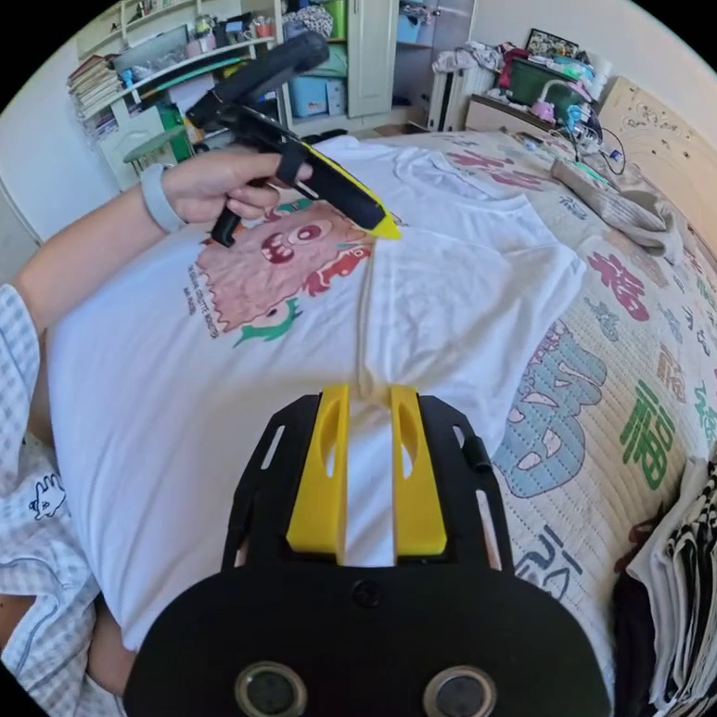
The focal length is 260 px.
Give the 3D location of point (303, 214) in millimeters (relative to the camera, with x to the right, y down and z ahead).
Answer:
(-65, -171, 283)

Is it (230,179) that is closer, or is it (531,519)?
(531,519)

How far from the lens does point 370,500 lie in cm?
14.5

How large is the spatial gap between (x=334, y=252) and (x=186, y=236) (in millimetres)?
217

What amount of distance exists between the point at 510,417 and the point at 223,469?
207 mm

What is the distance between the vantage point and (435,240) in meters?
0.250

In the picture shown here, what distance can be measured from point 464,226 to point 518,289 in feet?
0.331

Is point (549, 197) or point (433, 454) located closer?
point (433, 454)

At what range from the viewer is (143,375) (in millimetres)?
192

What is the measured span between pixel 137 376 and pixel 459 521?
0.885 feet

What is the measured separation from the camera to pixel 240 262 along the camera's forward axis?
0.250m

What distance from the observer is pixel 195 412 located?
0.175 meters

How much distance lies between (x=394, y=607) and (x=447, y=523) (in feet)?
0.088

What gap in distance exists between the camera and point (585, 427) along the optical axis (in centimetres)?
15.7

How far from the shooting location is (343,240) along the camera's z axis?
9.91 inches

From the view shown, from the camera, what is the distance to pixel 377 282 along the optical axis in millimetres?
222

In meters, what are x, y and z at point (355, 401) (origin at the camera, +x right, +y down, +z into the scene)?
(-0.002, 0.029, 0.174)

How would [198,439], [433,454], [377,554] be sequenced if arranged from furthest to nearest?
1. [198,439]
2. [377,554]
3. [433,454]

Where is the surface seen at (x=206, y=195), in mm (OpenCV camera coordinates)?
(-125, -138, 175)

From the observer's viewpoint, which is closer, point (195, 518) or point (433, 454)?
point (433, 454)

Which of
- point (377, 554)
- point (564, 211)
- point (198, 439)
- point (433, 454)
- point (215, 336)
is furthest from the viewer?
point (564, 211)

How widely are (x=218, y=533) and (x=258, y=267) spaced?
0.765ft

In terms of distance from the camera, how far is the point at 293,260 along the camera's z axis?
244 millimetres
